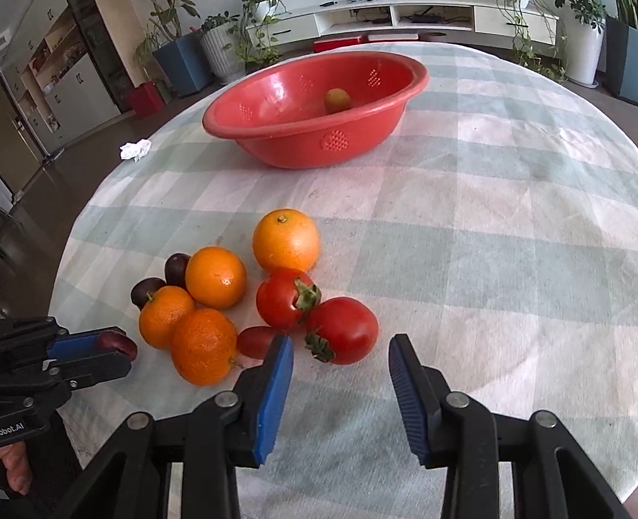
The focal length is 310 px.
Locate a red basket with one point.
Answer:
(318, 118)

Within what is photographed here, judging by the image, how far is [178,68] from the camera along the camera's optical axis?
1976 mm

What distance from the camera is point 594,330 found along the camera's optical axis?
0.361 feet

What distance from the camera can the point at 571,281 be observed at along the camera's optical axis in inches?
5.12

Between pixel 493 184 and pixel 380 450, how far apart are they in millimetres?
183

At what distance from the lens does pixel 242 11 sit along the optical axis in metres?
1.688

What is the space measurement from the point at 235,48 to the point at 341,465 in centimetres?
246.5

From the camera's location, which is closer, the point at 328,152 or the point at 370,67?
the point at 328,152

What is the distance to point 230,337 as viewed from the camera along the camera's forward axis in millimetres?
143

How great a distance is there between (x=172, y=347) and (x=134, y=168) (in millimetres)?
333

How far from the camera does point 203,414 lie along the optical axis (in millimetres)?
71

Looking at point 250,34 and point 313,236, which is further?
point 250,34

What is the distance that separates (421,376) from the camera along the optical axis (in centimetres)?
8.5

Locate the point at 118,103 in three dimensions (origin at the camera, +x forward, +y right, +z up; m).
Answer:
(2.530, -2.246, 1.718)

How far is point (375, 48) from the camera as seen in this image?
17.32 inches

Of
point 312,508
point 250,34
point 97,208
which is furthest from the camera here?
point 250,34

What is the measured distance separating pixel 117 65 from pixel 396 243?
3457 mm

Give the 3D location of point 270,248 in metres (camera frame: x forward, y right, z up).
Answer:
(0.159, -0.025, 0.006)
